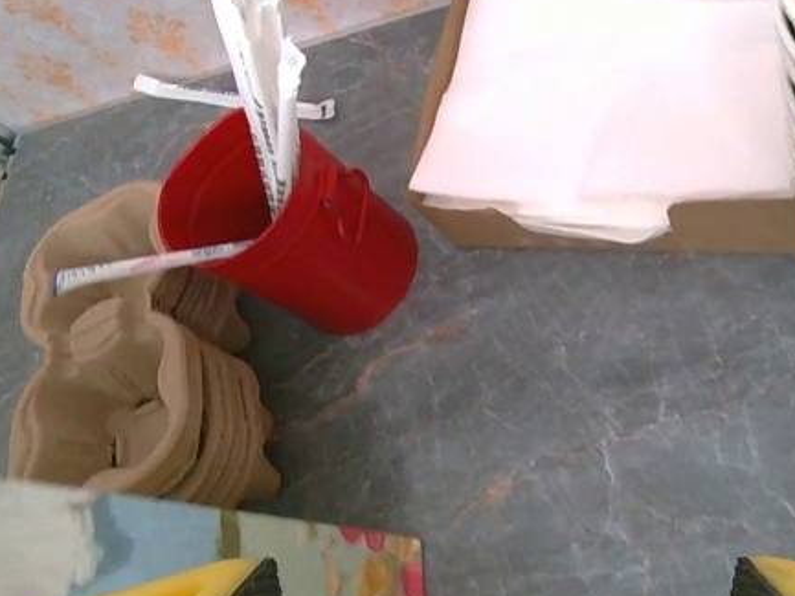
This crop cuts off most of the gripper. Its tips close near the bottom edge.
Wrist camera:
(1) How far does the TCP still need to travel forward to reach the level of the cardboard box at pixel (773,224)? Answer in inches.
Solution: 9.7in
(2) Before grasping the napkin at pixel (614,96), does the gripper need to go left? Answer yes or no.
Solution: No
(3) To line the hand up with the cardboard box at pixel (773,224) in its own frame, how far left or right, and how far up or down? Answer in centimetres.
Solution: 12.5cm right, then 3.2cm down
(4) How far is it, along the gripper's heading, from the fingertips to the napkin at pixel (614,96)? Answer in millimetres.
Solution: 321mm
